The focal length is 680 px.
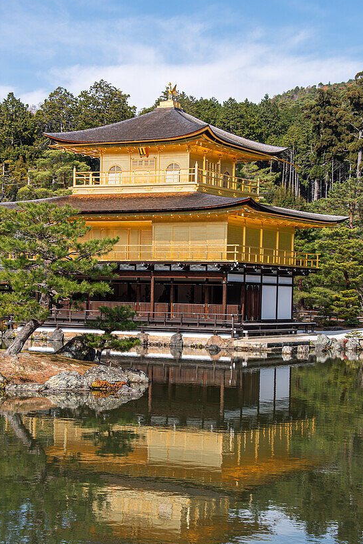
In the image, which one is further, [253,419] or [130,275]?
[130,275]

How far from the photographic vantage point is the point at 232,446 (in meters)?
13.4

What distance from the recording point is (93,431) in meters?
14.3

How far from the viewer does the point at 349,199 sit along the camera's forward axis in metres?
51.0

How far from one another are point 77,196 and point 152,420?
29.6m

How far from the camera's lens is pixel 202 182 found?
136ft

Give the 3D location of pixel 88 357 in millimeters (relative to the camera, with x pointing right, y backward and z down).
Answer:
(-3264, -23822, 3016)

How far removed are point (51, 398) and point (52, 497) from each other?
8.86m

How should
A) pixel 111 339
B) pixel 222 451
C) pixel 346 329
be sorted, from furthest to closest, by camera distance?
pixel 346 329, pixel 111 339, pixel 222 451

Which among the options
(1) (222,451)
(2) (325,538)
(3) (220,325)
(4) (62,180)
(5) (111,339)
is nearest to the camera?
(2) (325,538)

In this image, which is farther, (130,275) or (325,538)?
(130,275)

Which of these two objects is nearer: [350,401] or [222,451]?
[222,451]

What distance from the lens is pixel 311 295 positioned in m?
42.7

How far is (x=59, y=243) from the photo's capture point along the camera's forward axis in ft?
70.0

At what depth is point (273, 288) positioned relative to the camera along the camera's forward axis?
134 feet

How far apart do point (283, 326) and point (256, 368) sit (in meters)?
14.0

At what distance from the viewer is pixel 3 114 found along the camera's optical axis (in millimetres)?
80164

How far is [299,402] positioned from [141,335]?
17133mm

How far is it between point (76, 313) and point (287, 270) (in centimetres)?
1289

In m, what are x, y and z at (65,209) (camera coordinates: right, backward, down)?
(-3.60, -21.34, -1.94)

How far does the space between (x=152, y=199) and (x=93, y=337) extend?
19342mm

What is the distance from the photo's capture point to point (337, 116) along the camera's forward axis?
7782 cm

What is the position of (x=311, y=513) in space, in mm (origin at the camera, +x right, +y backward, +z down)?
(1845, -9556, 3434)
